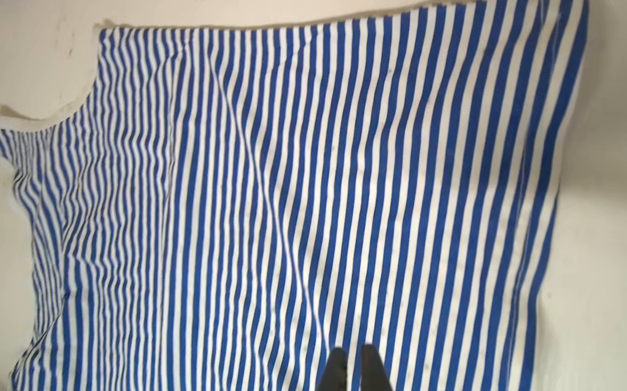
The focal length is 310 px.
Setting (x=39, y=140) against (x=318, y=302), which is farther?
(x=39, y=140)

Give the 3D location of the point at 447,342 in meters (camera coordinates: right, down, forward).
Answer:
(0.076, 0.078, 0.167)

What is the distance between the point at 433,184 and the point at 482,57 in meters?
0.07

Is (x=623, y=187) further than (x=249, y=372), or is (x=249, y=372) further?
(x=249, y=372)

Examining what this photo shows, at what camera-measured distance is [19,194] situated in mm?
377

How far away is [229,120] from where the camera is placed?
0.23m

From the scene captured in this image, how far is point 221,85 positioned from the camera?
231mm

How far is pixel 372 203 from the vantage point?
0.18m

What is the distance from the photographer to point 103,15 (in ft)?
0.94

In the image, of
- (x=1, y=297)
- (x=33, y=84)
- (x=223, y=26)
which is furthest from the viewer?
(x=1, y=297)

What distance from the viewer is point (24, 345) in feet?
1.31

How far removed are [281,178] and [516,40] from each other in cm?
15.3

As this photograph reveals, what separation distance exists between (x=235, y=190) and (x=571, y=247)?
0.21 m

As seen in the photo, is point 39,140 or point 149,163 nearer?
point 149,163

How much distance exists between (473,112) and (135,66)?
0.26 meters

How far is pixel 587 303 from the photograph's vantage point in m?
0.13

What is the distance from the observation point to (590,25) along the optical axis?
125 mm

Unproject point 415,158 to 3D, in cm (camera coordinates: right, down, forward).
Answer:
(5.9, -2.0, 16.7)

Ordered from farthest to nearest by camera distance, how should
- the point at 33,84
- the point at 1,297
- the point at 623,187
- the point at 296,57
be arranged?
the point at 1,297
the point at 33,84
the point at 296,57
the point at 623,187

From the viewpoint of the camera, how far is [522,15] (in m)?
0.14

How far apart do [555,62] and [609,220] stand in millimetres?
74

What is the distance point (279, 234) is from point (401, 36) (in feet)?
0.46

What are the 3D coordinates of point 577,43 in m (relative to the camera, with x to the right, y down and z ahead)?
(0.123, -0.067, 0.128)
